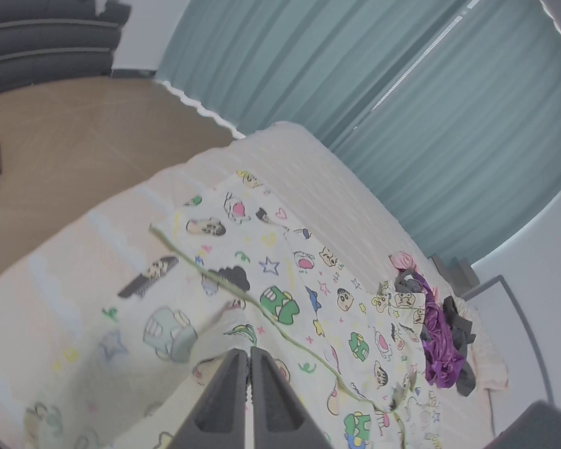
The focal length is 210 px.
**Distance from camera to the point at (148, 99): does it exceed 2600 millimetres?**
no

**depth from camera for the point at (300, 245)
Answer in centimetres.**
The camera is 36.0 centimetres from the point at (300, 245).

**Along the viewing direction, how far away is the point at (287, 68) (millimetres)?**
The depth is 1332 millimetres.

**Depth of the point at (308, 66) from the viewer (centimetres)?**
Roughly 129.9 centimetres from the viewpoint.

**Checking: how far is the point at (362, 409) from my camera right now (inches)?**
8.1 inches from the camera.

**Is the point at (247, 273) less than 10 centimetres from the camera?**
no

